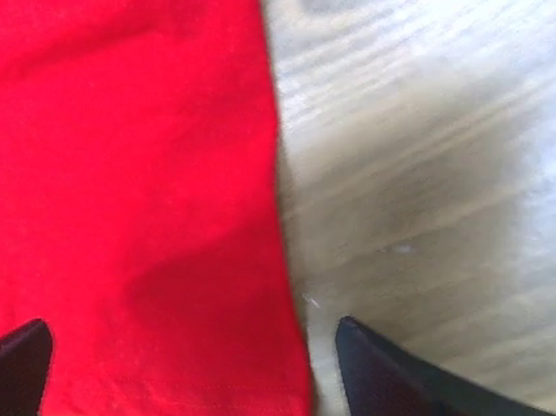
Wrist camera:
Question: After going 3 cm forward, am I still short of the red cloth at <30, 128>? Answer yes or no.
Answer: Yes.

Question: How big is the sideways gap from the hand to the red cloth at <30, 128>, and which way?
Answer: Left 5.2 cm.

